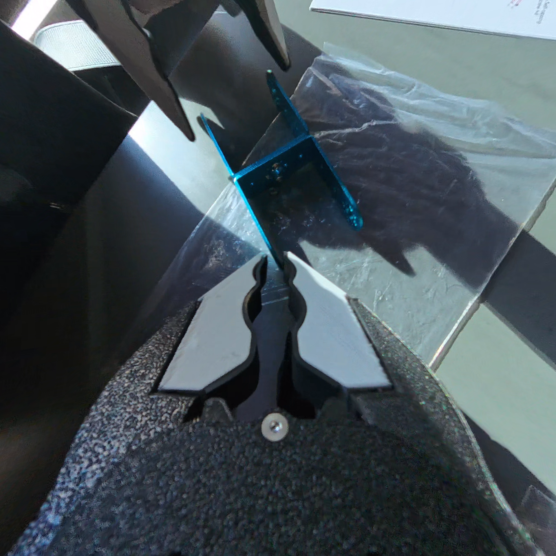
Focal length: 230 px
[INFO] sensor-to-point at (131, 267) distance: 0.180 meters
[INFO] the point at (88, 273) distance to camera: 0.185 meters
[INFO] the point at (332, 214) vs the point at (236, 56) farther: The point at (236, 56)
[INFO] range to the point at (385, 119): 0.163 meters
